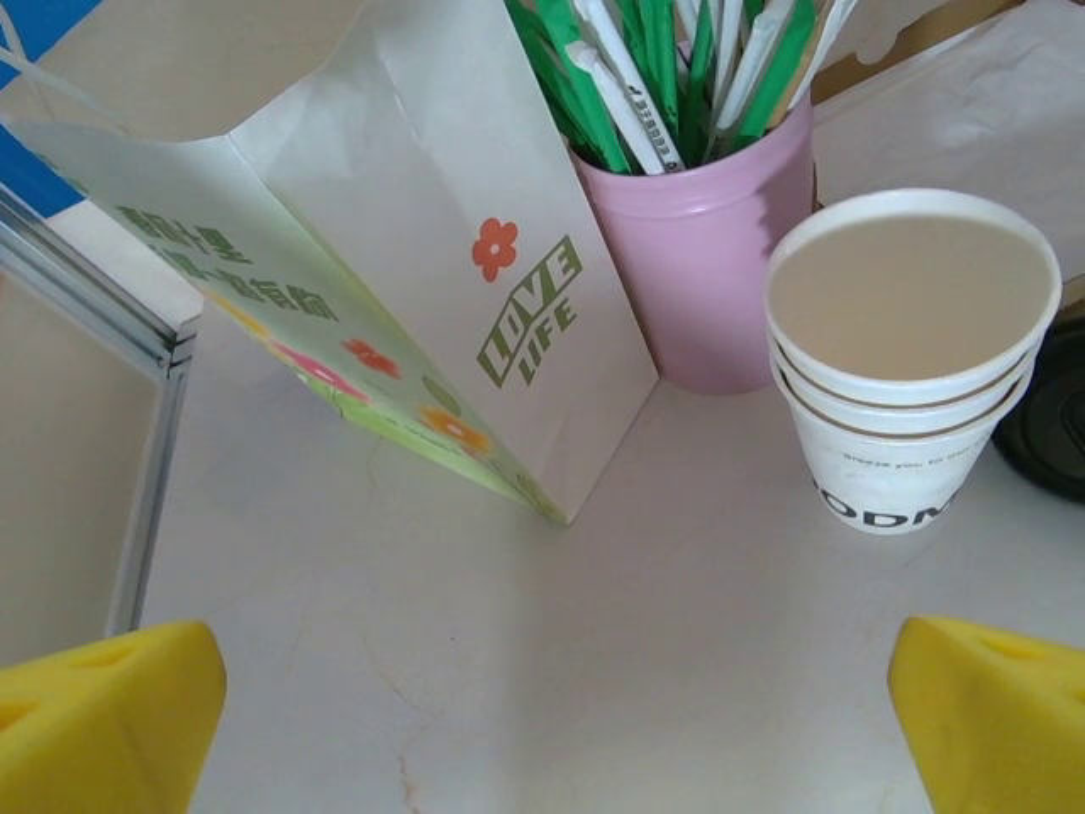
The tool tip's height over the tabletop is 0.239 meters.
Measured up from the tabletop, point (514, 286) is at 0.142 meters.
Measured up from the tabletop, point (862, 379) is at 0.142 meters.
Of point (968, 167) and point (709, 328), point (968, 167) is lower.
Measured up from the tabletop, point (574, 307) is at 0.102 meters.
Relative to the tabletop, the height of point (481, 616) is 0.000 meters.
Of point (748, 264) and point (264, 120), point (748, 264) is lower.
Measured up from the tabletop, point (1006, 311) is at 0.139 meters.
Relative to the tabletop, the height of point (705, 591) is 0.000 meters.
